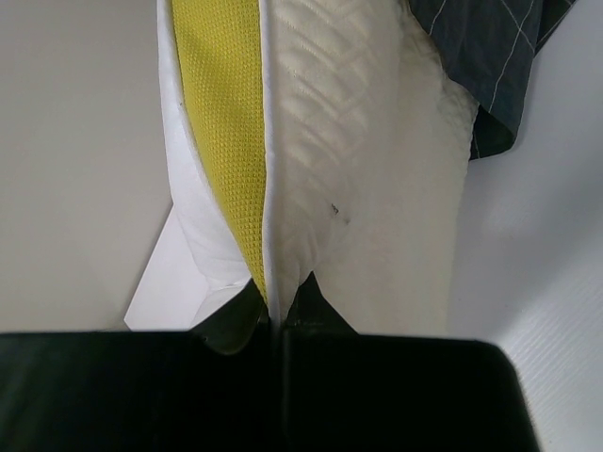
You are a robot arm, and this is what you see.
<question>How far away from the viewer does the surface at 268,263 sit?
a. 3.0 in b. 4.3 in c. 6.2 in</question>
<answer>b.</answer>
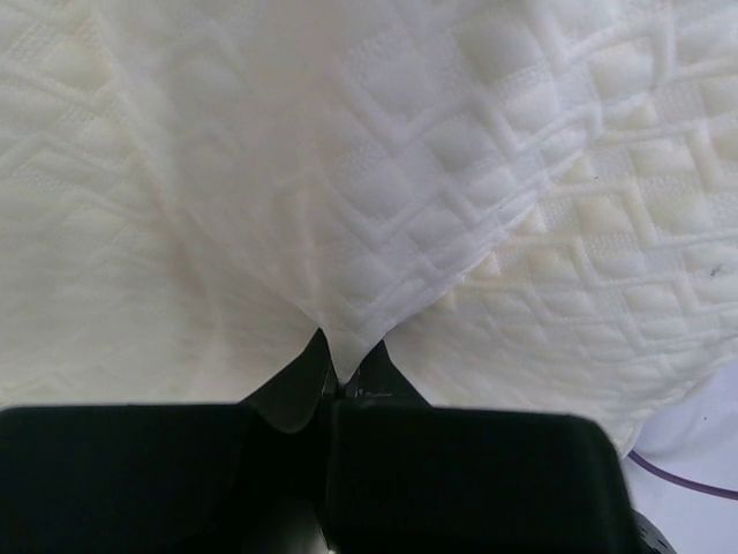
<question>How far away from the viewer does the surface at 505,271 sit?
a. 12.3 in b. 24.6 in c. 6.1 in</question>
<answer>c.</answer>
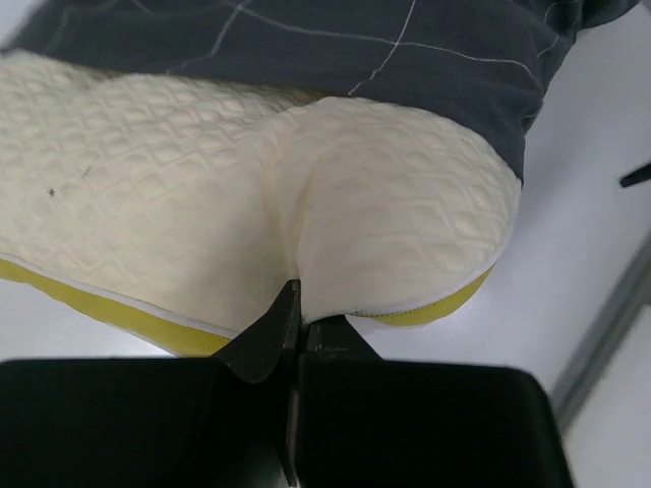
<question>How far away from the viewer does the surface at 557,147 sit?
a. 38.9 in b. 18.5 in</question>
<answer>b.</answer>
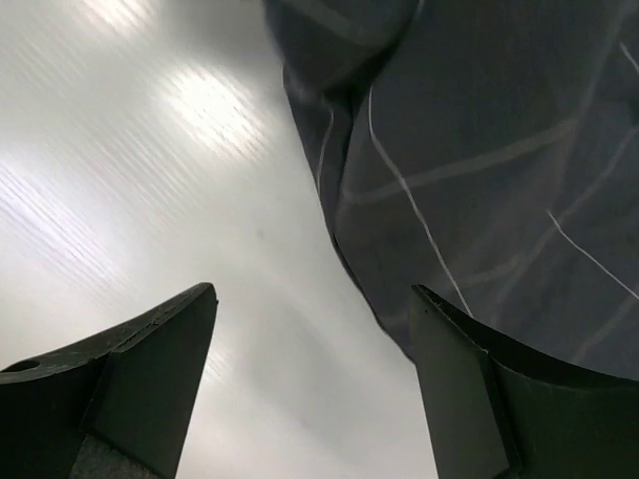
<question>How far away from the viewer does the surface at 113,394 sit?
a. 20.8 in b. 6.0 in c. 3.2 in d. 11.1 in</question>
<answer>c.</answer>
